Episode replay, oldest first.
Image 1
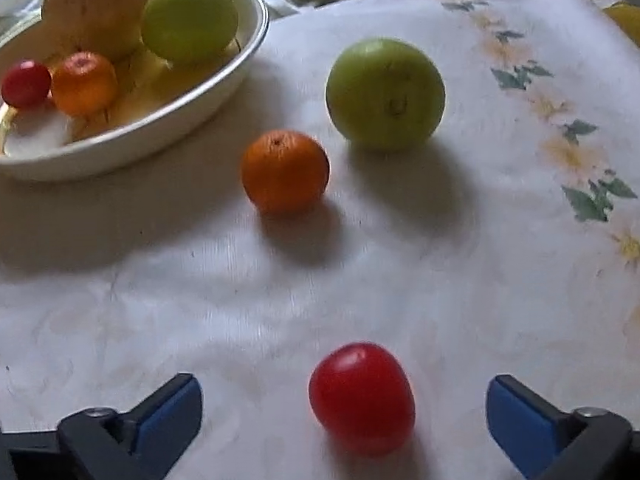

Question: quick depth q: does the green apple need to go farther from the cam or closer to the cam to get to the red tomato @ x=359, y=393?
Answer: closer

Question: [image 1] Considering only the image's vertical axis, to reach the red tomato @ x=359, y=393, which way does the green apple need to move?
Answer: down

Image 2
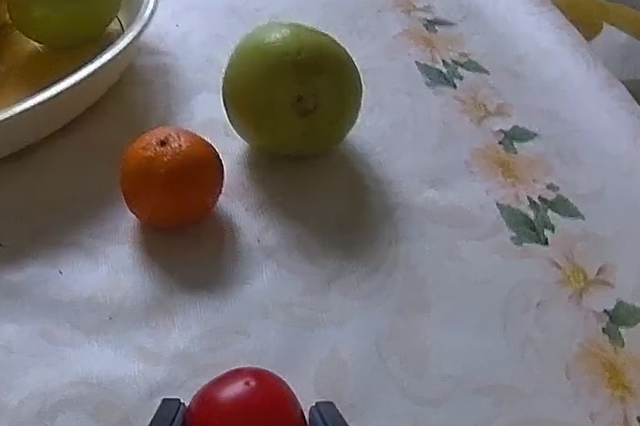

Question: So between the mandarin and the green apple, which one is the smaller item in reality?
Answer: mandarin

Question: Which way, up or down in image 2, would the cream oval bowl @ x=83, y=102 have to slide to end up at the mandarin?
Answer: down

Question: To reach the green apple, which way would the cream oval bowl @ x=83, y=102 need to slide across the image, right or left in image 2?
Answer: right

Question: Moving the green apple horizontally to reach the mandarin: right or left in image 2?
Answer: left

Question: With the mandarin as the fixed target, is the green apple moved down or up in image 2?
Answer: down

